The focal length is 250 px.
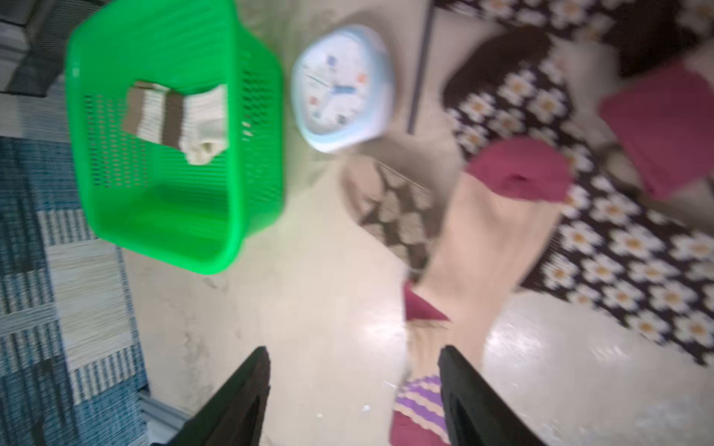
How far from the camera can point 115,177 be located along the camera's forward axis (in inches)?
16.07

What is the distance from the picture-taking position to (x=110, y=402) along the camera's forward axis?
58.8 cm

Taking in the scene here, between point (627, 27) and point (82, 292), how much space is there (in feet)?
3.023

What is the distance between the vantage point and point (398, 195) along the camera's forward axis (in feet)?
0.750

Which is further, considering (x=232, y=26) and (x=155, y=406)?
(x=155, y=406)

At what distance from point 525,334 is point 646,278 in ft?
0.287

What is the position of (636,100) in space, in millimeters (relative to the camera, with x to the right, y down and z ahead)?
(161, -66, 147)

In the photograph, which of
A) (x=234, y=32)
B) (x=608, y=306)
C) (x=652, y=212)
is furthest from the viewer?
(x=234, y=32)

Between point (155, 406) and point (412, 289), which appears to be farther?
point (155, 406)

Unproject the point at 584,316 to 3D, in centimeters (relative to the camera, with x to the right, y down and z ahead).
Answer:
(17.6, 6.7, 19.9)

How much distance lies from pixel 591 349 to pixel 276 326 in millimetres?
340

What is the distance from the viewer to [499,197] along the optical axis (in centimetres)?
19.9

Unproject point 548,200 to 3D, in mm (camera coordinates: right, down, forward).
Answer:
(136, -15, 182)

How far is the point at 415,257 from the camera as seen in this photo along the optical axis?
0.229m

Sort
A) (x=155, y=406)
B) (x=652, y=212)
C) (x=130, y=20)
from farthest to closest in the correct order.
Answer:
(x=155, y=406) → (x=130, y=20) → (x=652, y=212)

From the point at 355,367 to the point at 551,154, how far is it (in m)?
0.277

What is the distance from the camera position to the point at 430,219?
8.43 inches

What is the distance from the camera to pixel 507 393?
0.757 feet

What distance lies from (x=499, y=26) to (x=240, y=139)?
22.8 centimetres

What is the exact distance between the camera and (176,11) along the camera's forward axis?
0.248m

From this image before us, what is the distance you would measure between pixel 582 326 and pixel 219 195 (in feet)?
1.438

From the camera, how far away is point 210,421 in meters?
0.063

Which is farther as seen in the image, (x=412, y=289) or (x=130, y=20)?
(x=130, y=20)
